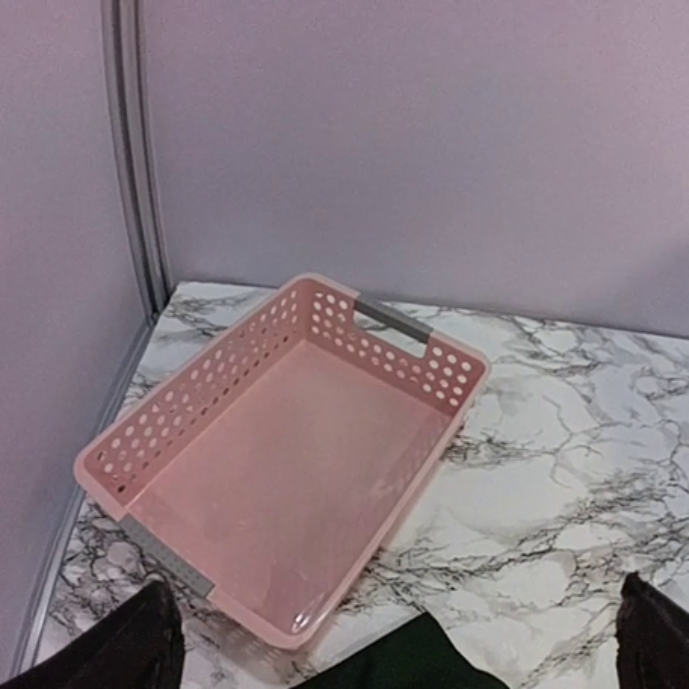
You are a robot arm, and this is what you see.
Left/right offset of the pink basket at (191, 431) with respect to the end effector? In cm, please. A rough figure will do.
Should be 18 centimeters left.

How far in front of the tool tip does the pink basket sit along the approach axis, ignoring sideways offset? In cm, please. A rough figure will do.
30 centimeters forward.

What offset, measured in the gripper's frame, separates the fingertips from the green sleeve? In cm, please. A rough figure will do.
Should be 0 centimeters right, 24 centimeters down and 11 centimeters forward.

